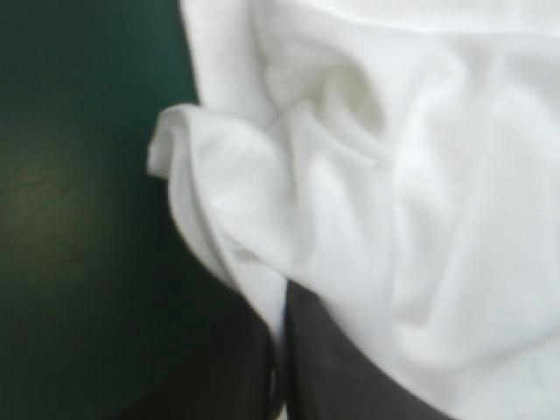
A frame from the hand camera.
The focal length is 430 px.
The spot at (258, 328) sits 3.4 inches from the camera.
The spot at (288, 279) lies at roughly 4.3 inches from the camera.
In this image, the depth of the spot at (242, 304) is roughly 3.8 inches.
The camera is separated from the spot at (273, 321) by 3.7 inches.
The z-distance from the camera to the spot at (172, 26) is 5.6 inches.
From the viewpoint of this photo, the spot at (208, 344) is 3.2 inches away.
